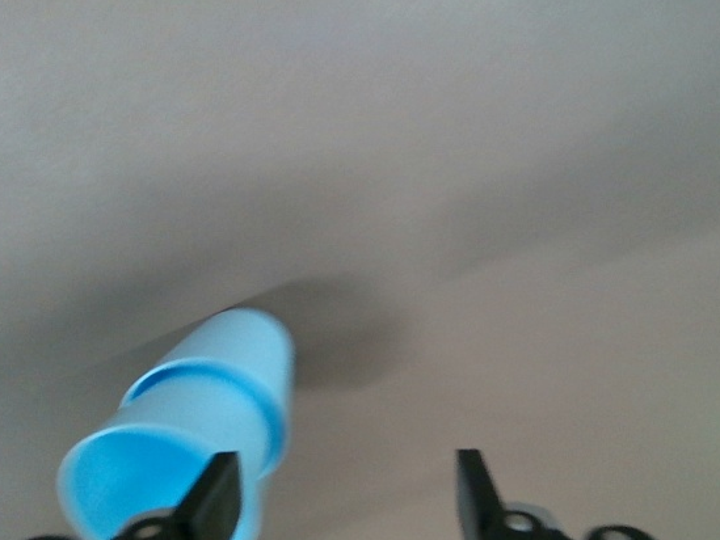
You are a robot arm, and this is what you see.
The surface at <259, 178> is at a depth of 28cm.
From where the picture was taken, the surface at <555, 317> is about 32cm away.
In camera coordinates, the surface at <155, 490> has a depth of 21cm.
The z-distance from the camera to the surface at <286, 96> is 27cm.
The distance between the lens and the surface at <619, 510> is 38cm.
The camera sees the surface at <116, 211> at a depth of 29cm.
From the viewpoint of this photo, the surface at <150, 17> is 25cm away.
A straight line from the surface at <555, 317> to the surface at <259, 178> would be 20cm long.
